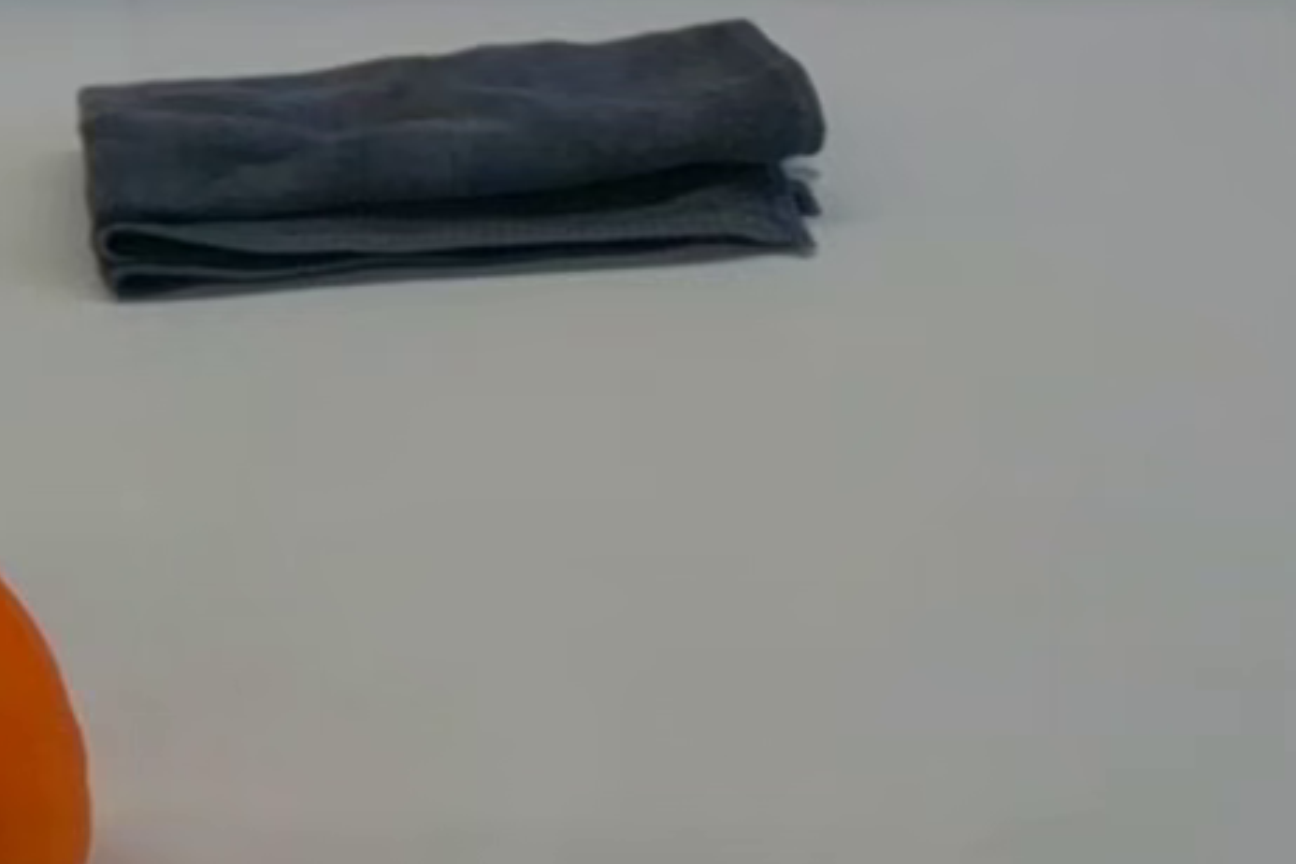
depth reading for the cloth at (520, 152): 435 millimeters.
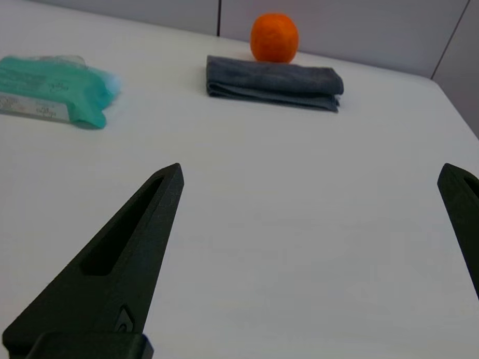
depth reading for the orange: 476 millimeters.
